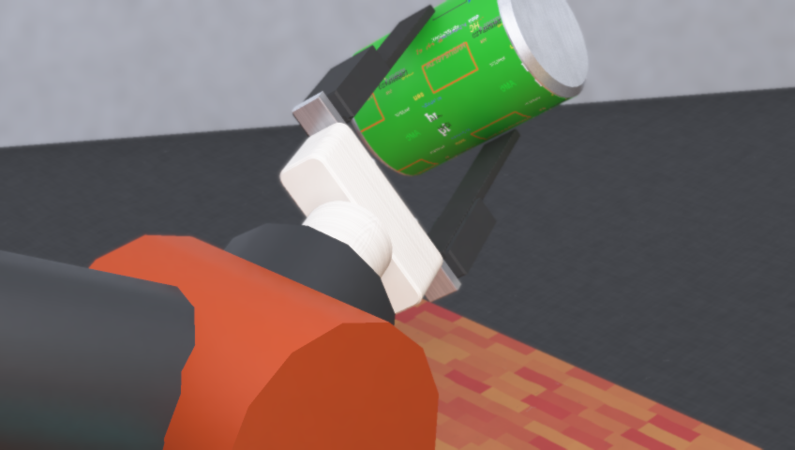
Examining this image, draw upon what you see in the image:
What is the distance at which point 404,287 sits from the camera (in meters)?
0.740

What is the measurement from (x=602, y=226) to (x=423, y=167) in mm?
1801

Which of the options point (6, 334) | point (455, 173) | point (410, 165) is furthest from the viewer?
point (455, 173)

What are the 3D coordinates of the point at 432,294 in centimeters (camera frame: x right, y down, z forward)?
(1.6, 3.2, 77.8)

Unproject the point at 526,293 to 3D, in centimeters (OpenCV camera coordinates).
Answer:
(19.1, 10.2, 249.0)

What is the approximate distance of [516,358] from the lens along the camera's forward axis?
977 millimetres

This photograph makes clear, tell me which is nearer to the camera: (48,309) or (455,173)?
(48,309)

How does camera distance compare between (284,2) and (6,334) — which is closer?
(6,334)

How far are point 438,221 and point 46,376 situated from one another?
296 millimetres

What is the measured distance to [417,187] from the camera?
284.9 centimetres

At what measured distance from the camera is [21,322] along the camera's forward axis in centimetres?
55.7

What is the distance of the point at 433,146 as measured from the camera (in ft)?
2.834

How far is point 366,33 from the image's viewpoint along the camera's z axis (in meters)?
3.049

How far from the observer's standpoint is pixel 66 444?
0.567 m

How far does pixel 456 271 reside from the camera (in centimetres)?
77.5

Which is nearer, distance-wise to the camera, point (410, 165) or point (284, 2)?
point (410, 165)

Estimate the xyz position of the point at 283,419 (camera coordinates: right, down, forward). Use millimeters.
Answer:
(-39, 66, 573)

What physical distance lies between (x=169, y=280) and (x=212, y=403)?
6.8cm

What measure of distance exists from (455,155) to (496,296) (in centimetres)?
162.4

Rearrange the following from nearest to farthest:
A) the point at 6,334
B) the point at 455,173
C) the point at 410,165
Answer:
the point at 6,334 → the point at 410,165 → the point at 455,173

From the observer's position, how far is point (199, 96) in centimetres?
311.8

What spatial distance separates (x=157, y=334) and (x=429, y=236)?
242 millimetres
